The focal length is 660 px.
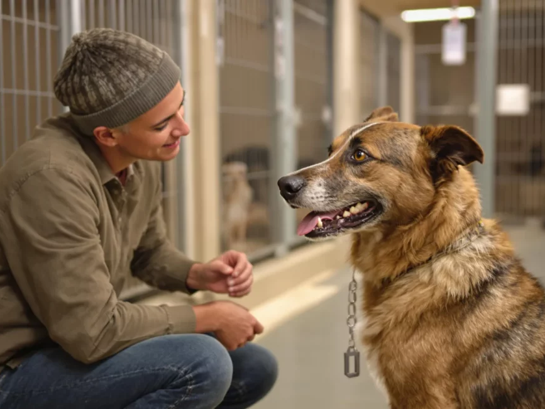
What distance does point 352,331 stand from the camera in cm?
183

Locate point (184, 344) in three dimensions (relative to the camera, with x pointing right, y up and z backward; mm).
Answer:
(-210, -334, -1571)

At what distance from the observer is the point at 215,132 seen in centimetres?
362

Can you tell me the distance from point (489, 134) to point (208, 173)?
1876 millimetres

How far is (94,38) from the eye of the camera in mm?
1560

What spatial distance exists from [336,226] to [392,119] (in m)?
0.43

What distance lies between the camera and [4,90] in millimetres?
2325

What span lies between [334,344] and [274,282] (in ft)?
3.18

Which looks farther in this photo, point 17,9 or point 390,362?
point 17,9

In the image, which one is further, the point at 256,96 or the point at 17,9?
the point at 256,96

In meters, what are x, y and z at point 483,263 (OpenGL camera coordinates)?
(0.53, -0.15, -1.64)

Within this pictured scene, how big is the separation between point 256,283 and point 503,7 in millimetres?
5809

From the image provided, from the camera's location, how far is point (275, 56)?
441 centimetres

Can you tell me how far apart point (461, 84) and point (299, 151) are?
15.2 feet

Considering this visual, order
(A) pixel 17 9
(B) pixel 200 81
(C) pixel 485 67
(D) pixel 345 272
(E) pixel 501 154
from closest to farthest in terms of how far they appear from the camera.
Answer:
(A) pixel 17 9 → (B) pixel 200 81 → (C) pixel 485 67 → (D) pixel 345 272 → (E) pixel 501 154

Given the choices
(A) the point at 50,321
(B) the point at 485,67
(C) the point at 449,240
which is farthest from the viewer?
(B) the point at 485,67

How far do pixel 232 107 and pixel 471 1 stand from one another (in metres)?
3.44

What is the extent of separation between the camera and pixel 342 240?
5.56 m

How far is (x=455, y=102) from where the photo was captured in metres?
9.07

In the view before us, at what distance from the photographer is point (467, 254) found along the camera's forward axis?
1661 millimetres

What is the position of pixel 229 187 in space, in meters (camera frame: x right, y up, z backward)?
(-0.27, 0.11, -4.14)

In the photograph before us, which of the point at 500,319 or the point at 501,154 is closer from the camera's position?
the point at 500,319

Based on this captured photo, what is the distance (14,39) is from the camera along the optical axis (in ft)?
7.90
